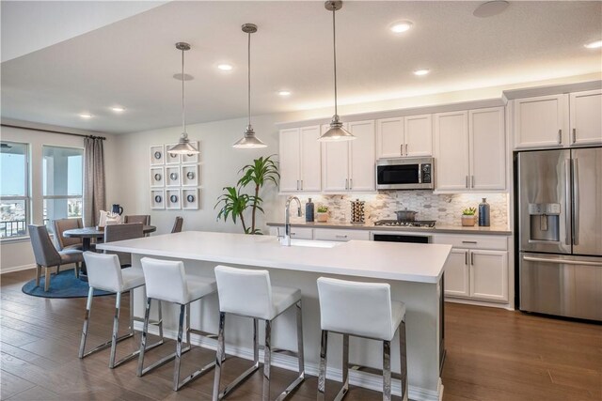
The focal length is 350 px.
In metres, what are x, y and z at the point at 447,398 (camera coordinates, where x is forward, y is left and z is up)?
(2.30, -0.97, -1.31)

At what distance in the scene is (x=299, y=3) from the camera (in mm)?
2416

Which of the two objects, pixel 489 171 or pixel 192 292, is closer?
pixel 192 292

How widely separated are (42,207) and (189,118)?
324cm

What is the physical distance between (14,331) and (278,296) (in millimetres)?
2955

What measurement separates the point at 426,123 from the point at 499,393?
3131 millimetres

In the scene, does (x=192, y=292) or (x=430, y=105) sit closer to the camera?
(x=192, y=292)

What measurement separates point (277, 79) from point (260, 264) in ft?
8.19

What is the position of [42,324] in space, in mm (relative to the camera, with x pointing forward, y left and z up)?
(3629, 2689, -1293)

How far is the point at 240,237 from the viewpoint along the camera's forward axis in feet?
11.6

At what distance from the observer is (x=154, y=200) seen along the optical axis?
7184 millimetres

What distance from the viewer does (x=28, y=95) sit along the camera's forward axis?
15.2 ft

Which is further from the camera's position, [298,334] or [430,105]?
[430,105]

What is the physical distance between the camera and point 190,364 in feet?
9.09

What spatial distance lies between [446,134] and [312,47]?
217 cm

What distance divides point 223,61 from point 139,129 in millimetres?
4425

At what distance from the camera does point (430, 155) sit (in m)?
4.46

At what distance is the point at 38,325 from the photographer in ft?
11.8

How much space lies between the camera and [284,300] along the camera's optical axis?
90.9 inches

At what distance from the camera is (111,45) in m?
3.07

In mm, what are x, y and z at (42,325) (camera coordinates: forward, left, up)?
(3602, 2669, -1293)

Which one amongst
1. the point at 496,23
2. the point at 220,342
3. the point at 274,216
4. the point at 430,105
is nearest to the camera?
the point at 220,342

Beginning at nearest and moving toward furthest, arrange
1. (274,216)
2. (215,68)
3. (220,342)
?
1. (220,342)
2. (215,68)
3. (274,216)
